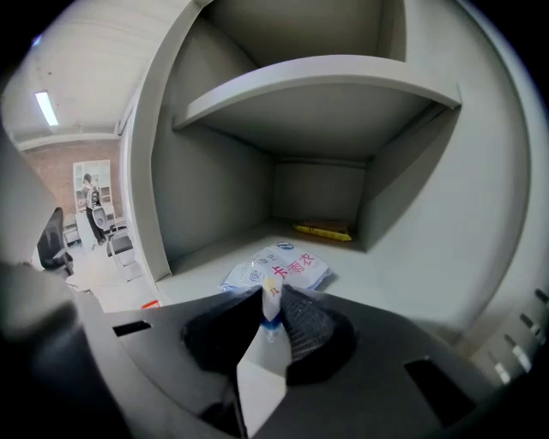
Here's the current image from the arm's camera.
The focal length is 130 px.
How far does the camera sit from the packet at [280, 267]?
11.8 centimeters
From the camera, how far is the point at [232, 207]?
27.5 centimeters
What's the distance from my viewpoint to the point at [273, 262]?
12.1 centimeters
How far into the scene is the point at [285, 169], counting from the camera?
41.6 centimeters
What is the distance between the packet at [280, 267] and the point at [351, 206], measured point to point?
33.7 centimeters
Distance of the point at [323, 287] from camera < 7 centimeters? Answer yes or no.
No
